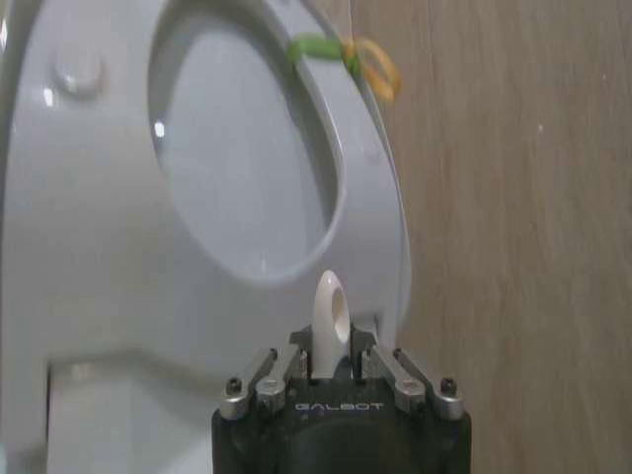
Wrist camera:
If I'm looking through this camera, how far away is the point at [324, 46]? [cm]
44.0cm.
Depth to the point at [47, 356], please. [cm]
21.4cm.
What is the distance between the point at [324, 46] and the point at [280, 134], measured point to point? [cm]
11.2cm.
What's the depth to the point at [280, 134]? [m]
0.424m.
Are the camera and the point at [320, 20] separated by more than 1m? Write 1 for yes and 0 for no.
0
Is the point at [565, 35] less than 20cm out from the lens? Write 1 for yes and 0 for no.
0
